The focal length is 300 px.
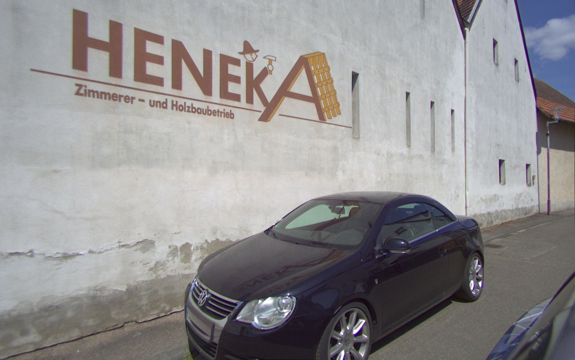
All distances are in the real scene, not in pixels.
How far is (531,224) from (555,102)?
33.6ft

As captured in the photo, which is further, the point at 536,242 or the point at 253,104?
the point at 536,242

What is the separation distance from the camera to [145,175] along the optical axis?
334 centimetres

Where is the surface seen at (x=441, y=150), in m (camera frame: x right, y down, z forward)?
(4.21, -0.66, 7.93)

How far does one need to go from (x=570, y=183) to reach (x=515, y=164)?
25.7 feet

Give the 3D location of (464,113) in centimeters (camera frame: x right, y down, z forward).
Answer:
(541, -182, 890)

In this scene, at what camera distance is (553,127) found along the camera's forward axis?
50.8 feet

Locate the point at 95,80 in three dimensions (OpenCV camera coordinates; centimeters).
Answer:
(-193, -95, 306)

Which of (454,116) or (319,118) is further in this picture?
(454,116)

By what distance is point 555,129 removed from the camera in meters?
15.7

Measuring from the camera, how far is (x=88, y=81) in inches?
120

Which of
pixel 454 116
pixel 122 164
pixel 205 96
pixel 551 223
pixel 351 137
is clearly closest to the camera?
pixel 122 164

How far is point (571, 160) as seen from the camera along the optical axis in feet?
54.6

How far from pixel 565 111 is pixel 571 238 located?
1187 cm

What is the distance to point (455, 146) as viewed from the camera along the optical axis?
8.56 m

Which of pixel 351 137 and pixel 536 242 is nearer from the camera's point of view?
pixel 351 137

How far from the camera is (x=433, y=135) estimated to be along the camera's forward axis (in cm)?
787

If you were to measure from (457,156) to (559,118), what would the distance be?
9830mm

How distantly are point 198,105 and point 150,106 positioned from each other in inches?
22.8

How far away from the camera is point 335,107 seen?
5331 mm

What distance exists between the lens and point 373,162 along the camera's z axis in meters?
6.04

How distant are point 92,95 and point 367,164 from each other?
4664 millimetres

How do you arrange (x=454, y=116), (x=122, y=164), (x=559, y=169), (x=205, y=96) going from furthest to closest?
(x=559, y=169) > (x=454, y=116) > (x=205, y=96) > (x=122, y=164)
